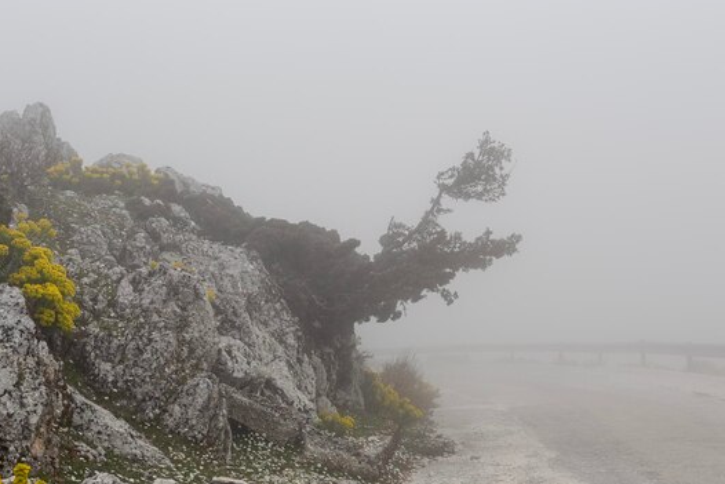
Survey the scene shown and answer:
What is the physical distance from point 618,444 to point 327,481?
34.6ft

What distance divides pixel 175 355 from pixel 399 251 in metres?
15.1

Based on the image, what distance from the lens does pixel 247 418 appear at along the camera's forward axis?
612 inches

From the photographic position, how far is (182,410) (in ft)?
44.3

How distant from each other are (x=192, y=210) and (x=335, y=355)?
33.3ft

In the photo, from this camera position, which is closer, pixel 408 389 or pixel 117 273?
pixel 117 273

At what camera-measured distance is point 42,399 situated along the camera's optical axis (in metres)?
9.93

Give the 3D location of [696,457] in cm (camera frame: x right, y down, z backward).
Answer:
(946, 609, -1621)

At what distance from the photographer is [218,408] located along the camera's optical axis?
1406 cm

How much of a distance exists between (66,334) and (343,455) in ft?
26.1

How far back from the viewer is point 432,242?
2602 centimetres

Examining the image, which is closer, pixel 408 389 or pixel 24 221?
pixel 24 221

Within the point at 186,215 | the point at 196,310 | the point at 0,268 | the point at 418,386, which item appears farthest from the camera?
the point at 418,386

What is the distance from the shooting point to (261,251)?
26.2 metres

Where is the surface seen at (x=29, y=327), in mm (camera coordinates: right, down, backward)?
(-6235, 1604, -10771)

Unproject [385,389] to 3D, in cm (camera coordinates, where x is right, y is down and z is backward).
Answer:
(107, 694, -2698)

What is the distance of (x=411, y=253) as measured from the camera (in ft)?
86.9

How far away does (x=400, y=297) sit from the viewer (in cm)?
2574

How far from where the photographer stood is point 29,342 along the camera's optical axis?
10.5 metres

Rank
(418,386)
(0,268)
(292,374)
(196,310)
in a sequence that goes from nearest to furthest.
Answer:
(0,268)
(196,310)
(292,374)
(418,386)

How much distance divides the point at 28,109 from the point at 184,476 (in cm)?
2798

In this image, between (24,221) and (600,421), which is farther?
(600,421)

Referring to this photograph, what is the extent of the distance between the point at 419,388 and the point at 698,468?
1838cm
